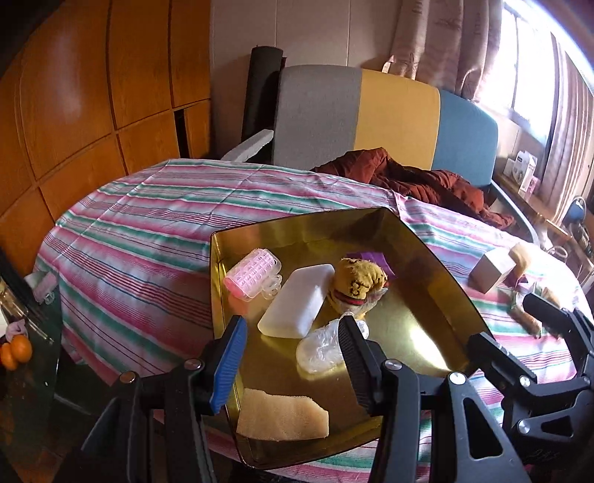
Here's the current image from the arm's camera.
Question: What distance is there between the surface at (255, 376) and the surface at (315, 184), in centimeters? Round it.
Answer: 42 cm

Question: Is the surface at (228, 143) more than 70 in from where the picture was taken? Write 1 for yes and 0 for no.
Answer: 0

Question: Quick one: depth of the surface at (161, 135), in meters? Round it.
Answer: 0.84 m

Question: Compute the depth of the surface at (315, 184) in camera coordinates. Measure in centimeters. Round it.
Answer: 50 cm

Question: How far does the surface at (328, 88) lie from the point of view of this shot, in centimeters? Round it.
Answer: 80 cm

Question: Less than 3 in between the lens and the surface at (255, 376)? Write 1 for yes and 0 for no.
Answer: 0

